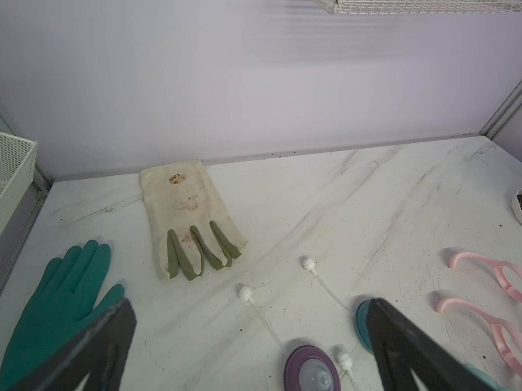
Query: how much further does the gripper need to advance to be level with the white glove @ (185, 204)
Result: 31.4 cm.
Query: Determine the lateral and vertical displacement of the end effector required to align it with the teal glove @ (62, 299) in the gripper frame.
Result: Left 25.7 cm, down 19.0 cm.
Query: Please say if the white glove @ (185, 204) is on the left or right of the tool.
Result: Left.
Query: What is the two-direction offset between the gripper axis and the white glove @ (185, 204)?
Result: Left 13.0 cm, down 15.4 cm.
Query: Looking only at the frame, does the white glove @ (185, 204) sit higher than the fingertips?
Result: Yes.
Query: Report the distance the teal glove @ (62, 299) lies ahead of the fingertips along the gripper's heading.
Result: 15.1 cm.
